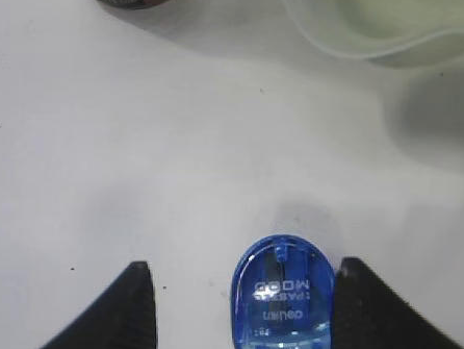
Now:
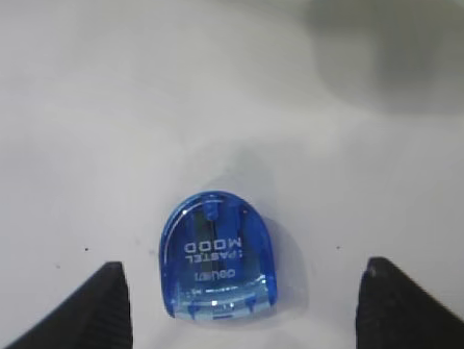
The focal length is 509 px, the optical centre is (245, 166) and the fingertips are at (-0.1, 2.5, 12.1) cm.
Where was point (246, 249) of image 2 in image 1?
[313, 293]
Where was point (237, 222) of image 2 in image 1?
[306, 266]
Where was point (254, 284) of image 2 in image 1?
[320, 330]
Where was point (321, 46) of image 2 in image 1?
[395, 111]
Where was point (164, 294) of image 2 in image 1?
[234, 332]
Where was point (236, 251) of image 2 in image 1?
[304, 293]
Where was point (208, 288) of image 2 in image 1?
[275, 328]
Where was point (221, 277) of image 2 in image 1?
[288, 318]
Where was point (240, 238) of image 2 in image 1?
[308, 281]
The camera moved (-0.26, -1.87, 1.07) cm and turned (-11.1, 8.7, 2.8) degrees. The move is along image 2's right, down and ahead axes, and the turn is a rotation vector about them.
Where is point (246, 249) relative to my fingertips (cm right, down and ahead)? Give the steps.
In image 1: (313, 293)
Lens distortion: small
With the camera's turn undone = (313, 293) rotated by (11.1, -8.7, -2.8) degrees = (238, 190)
Parallax in y = 190 - 249 = -59 px
Pixels from centre = 190 - 166 = 24 px
Depth = (focal length * move down - pixels from centre * move ahead) / parallax = (509 * (-1.87) - 24 * 1.07) / (-59) = (-951.83 - 25.68) / (-59) = -977.51 / (-59) = 16.6 cm
Right of the camera = (x - centre x) * depth / focal length = (246 - 245) * 16.6 / 509 = 0.0 cm
Down from the camera = (y - centre y) * depth / focal length = (249 - 166) * 16.6 / 509 = 2.7 cm
Offset = (right, down, depth) - fingertips = (0.0, 2.7, 16.6) - (-0.1, 2.5, 12.1) = (0.1, 0.2, 4.5) cm
Would closing now pinch that exact spot? no
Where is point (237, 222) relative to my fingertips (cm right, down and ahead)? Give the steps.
In image 1: (306, 266)
Lens distortion: small
With the camera's turn undone = (306, 266) rotated by (11.1, -8.7, -2.8) degrees = (230, 165)
Parallax in y = 165 - 222 = -57 px
Pixels from centre = 165 - 166 = -1 px
Depth = (focal length * move down - pixels from centre * move ahead) / parallax = (509 * (-1.87) - (-1) * 1.07) / (-57) = (-951.83 - (-1.07)) / (-57) = -950.76 / (-57) = 16.7 cm
Right of the camera = (x - centre x) * depth / focal length = (237 - 245) * 16.7 / 509 = -0.3 cm
Down from the camera = (y - centre y) * depth / focal length = (222 - 166) * 16.7 / 509 = 1.8 cm
Offset = (right, down, depth) - fingertips = (-0.3, 1.8, 16.7) - (-0.1, 2.5, 12.1) = (-0.2, -0.7, 4.6) cm
Would closing now pinch that exact spot? no
